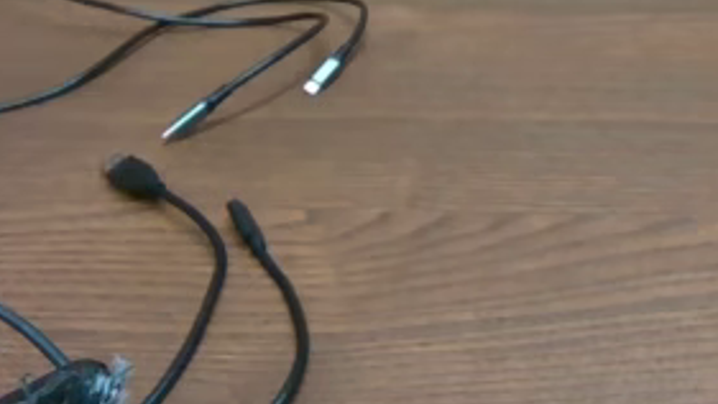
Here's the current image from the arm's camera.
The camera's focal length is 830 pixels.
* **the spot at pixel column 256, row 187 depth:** 44 centimeters
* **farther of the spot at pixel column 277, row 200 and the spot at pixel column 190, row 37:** the spot at pixel column 190, row 37
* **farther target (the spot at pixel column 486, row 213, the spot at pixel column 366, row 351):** the spot at pixel column 486, row 213
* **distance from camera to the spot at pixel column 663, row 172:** 42 centimeters
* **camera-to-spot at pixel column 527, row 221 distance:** 39 centimeters
